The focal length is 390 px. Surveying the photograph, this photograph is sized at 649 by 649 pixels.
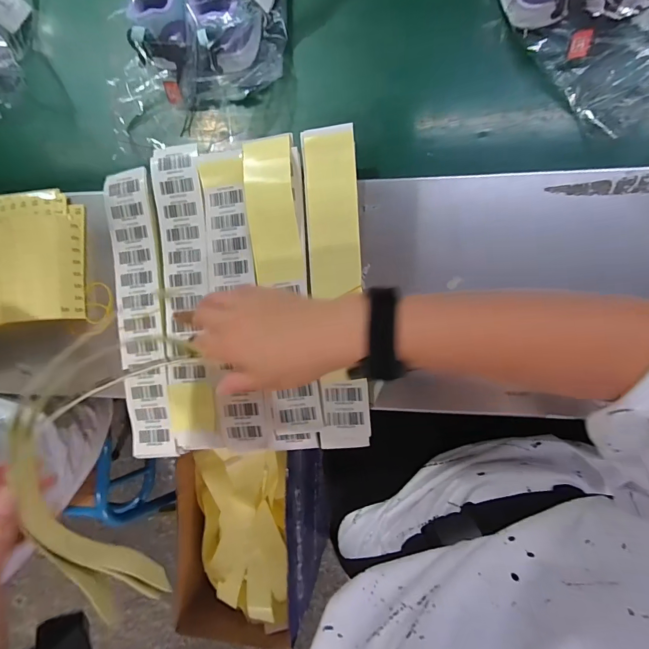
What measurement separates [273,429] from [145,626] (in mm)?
1193

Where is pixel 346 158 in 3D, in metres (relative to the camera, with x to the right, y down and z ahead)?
(0.023, -0.168, 0.390)

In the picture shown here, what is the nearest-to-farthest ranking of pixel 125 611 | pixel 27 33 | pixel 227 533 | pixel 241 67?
pixel 241 67
pixel 27 33
pixel 227 533
pixel 125 611

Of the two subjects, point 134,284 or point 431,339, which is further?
point 134,284

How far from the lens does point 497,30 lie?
1.350 ft

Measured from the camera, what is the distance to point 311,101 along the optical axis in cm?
44.2

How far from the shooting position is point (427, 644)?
0.25 meters

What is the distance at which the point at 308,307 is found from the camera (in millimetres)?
305

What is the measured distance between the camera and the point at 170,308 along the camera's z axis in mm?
424

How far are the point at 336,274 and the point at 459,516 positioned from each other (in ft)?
0.86

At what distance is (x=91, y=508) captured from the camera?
67.4cm

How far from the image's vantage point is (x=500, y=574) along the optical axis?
0.940 ft

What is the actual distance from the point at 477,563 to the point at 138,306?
1.329 feet

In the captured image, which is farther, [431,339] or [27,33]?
[27,33]

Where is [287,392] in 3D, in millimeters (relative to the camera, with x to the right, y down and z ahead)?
(-38, 70, 399)

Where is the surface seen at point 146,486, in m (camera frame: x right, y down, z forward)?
(-0.361, 0.330, 0.782)

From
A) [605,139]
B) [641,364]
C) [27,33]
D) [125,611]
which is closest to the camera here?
[641,364]

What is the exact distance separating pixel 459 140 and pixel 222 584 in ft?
2.90

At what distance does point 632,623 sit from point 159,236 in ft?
1.58

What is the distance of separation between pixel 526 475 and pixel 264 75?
1.649ft

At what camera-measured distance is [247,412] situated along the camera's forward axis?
412 mm

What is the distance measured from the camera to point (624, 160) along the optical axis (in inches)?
15.43

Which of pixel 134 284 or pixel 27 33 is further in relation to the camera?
pixel 27 33
